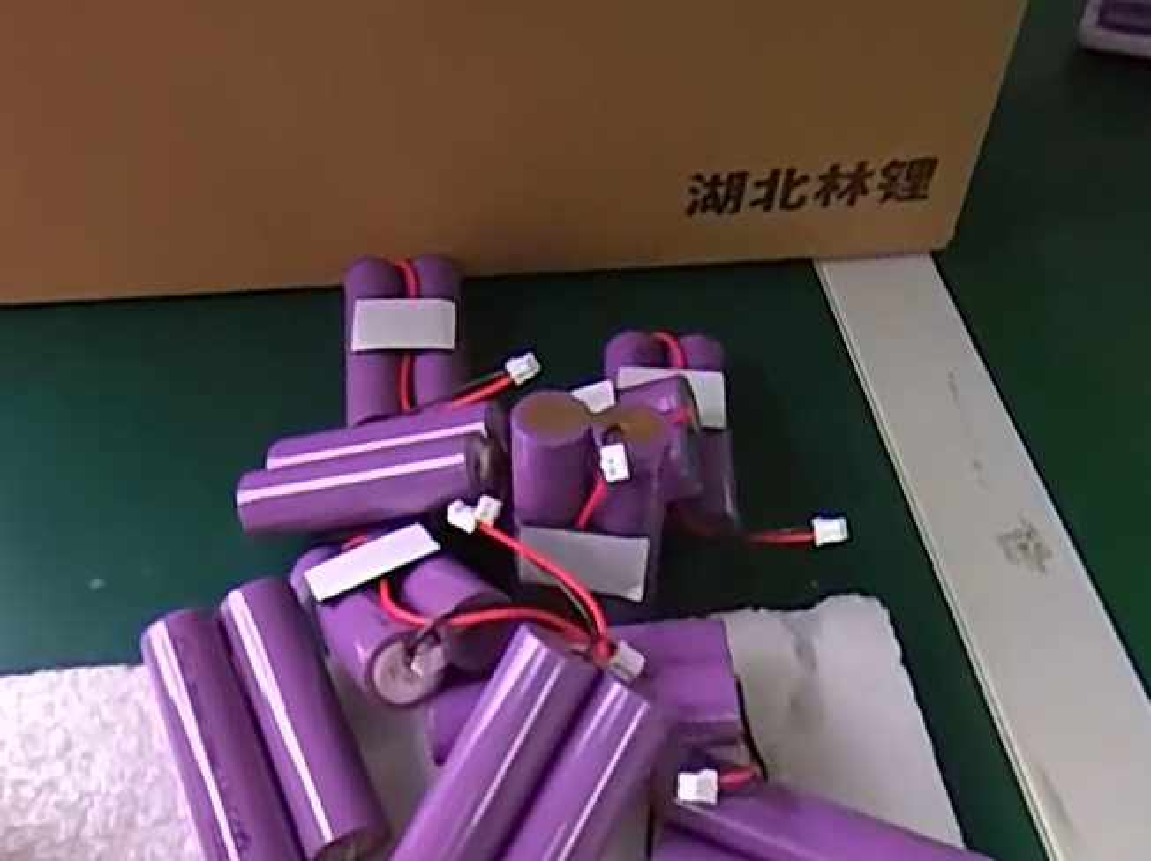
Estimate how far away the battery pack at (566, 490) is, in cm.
27.2
